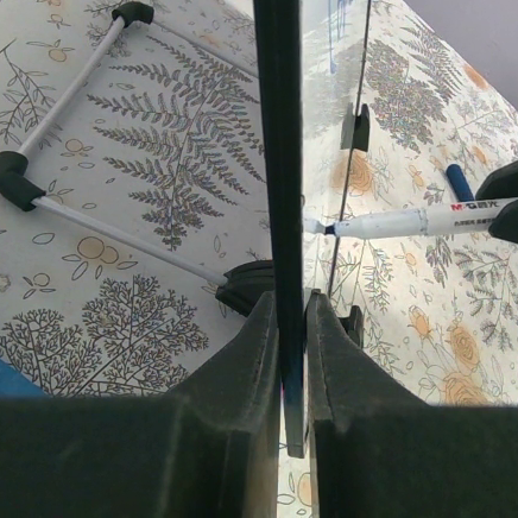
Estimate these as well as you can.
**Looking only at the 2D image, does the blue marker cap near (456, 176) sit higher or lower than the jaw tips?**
higher

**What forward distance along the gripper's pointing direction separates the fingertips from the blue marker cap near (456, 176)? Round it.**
24 cm

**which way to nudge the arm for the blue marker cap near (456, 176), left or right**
right

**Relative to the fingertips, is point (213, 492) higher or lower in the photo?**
lower

